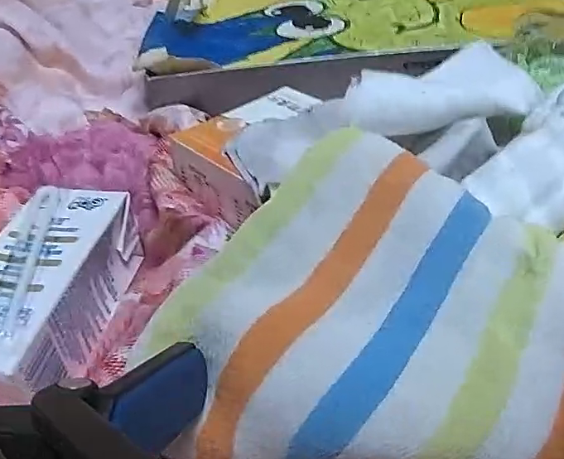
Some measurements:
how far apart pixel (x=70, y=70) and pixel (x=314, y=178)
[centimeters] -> 34.5 cm
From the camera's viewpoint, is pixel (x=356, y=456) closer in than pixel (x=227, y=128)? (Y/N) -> Y
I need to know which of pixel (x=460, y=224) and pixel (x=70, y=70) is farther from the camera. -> pixel (x=70, y=70)
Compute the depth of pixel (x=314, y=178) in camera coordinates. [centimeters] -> 16.9 cm
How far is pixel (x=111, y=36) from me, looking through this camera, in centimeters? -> 47.8 cm
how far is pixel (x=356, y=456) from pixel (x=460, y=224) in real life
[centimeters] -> 6.6 cm
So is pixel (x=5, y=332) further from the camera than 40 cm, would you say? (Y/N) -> N
